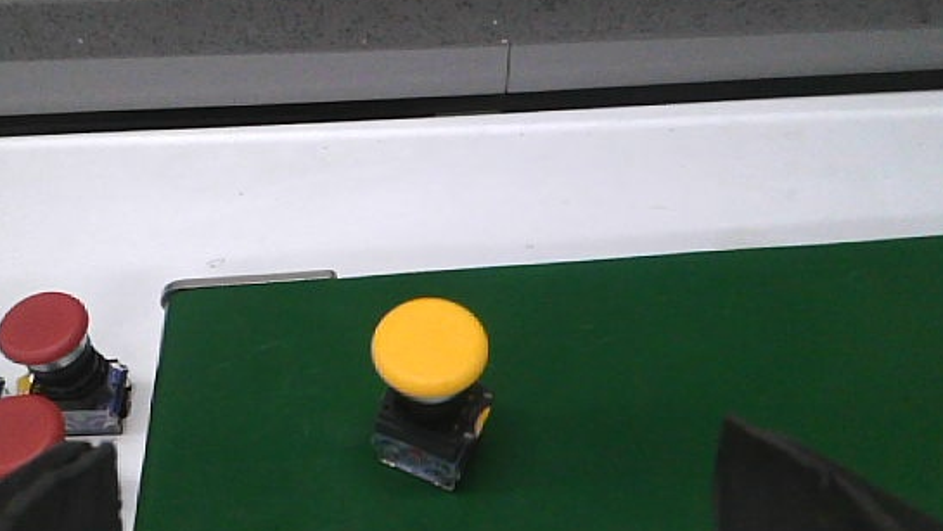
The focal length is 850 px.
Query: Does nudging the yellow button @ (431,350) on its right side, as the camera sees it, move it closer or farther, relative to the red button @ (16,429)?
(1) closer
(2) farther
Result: (1)
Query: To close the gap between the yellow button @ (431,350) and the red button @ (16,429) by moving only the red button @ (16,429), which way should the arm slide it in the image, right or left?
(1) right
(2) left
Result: (1)
